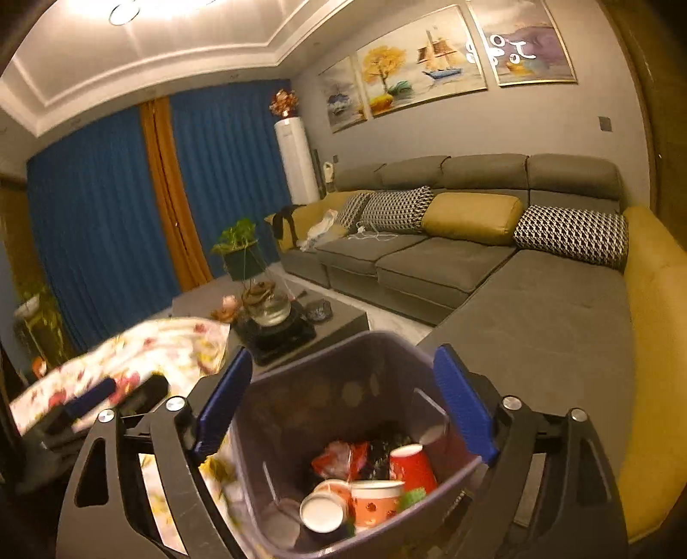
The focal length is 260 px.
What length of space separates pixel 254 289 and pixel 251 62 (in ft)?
9.561

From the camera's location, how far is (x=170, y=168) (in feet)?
7.416

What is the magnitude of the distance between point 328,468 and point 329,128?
10.327ft

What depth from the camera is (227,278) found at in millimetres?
1637

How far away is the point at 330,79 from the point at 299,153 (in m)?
0.973

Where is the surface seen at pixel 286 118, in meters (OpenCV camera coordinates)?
(-0.697, -2.000, 2.765)

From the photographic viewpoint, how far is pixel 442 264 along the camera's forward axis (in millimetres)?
1243

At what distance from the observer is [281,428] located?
0.314m

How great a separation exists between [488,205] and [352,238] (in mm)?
1001

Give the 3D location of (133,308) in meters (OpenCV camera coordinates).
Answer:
(-2.318, 0.303, 2.261)

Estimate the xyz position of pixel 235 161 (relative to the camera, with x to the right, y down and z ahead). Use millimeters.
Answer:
(-1248, -1397, 2697)

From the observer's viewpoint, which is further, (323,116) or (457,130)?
(323,116)

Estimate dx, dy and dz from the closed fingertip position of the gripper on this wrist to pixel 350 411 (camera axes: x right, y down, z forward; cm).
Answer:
(1.0, 15.6, 23.1)

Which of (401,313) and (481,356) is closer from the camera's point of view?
(481,356)

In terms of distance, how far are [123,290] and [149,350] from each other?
275.5 cm

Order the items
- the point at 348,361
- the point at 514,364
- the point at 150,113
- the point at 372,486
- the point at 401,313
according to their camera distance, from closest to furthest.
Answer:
the point at 372,486, the point at 348,361, the point at 514,364, the point at 401,313, the point at 150,113

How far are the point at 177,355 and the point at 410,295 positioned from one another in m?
1.180

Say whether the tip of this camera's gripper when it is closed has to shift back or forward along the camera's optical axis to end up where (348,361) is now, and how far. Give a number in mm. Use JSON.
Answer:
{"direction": "forward", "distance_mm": 212}

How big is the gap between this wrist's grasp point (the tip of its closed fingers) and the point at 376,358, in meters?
0.235

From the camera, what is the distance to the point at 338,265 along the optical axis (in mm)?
1798

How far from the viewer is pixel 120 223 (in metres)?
2.030

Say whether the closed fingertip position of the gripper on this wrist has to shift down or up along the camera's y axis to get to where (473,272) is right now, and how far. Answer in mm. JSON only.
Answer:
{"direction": "up", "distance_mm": 76}

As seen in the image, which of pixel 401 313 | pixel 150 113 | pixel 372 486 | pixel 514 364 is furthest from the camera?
pixel 150 113

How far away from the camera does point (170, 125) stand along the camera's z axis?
6.933 ft

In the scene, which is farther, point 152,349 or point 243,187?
point 243,187

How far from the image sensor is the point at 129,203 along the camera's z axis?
206.0 centimetres

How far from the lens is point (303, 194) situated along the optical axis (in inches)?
118.79
